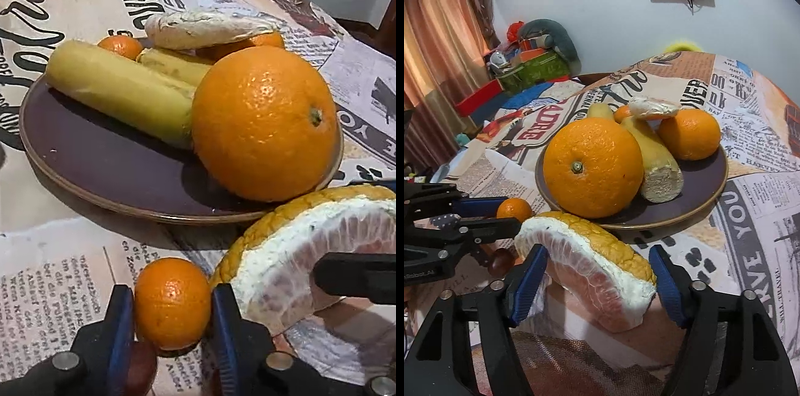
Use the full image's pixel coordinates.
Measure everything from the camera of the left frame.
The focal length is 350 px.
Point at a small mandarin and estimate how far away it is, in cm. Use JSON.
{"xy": [172, 302], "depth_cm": 11.0}
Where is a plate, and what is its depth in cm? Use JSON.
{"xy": [83, 176], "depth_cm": 16.1}
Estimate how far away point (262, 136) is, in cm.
11.9
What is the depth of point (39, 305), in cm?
12.6
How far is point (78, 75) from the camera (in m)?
0.183
